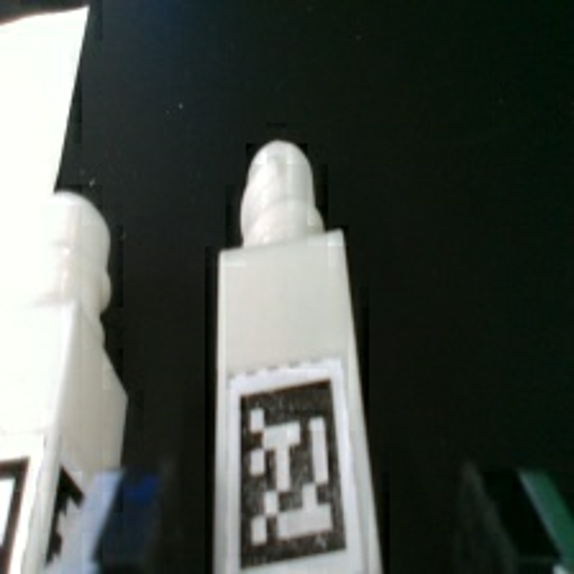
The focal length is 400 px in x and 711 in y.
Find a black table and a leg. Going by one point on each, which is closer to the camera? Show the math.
Black table: at (167, 155), depth ≈ 15.3 cm
Leg: at (285, 308), depth ≈ 9.1 cm
Compare the depths: 9.1 < 15.3
Answer: leg
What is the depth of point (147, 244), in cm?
13.8
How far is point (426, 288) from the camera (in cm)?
12.5
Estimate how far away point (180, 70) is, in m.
0.169
